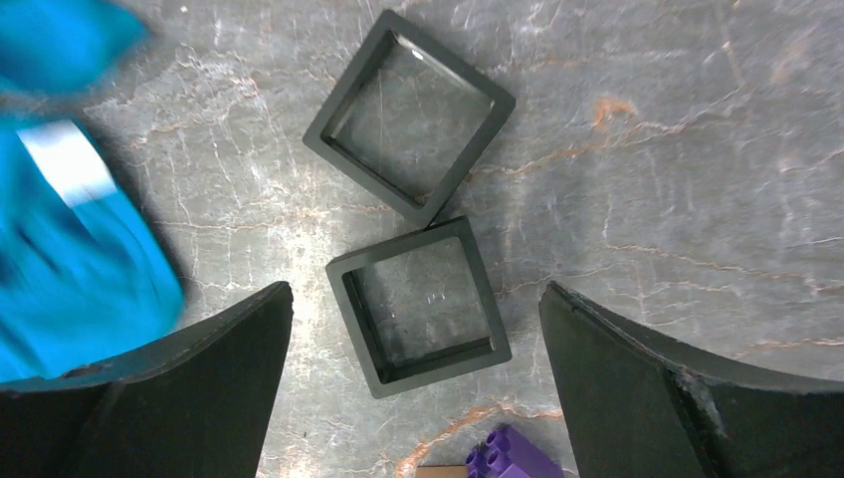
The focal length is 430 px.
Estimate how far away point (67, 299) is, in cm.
23.5
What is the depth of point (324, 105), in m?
0.188
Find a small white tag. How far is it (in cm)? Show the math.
Pixel: (64, 159)
Opposite edges: (44, 125), (93, 199)
Apparent span = sqrt((93 - 44)^2 + (199 - 125)^2) = 89 px
Actual span: about 4.6 cm
Depth = focal length * actual span / apparent span = 430 * 4.6 / 89 = 22.2 cm
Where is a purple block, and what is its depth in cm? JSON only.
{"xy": [508, 458], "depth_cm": 19.6}
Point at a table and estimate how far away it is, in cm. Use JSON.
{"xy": [647, 149], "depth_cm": 19.4}
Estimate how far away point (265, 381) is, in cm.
12.3
